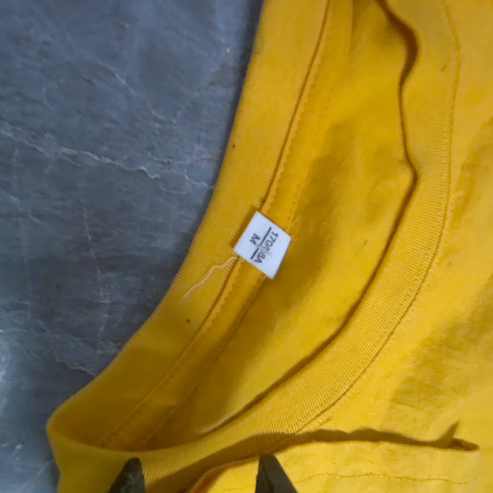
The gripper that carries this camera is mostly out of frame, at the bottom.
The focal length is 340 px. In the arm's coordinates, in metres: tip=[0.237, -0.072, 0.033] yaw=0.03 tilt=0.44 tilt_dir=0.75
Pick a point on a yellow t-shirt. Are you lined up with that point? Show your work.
Yellow t-shirt: pixel (455, 363)
Where the gripper would land: (186, 449)
Error right in the picture ~ 0.115 m
Error up in the picture ~ 0.012 m
Picture right, in the arm's axes = (cos(yaw), sin(yaw)) = (cos(0.03), sin(0.03)) = (1.000, 0.030)
Picture up, in the arm's axes = (-sin(yaw), cos(yaw)) = (-0.030, 1.000)
Move = error right * picture right + error up * picture up = 0.115 * (1.000, 0.030) + 0.012 * (-0.030, 1.000) = (0.115, 0.015) m
Goal = tip + move = (0.237, -0.072) + (0.115, 0.015) = (0.352, -0.057) m
Length of the move = sqrt(0.115**2 + 0.015**2) = 0.116 m
Lined up (within 0.02 m)? 0.116 >= 0.02, so no
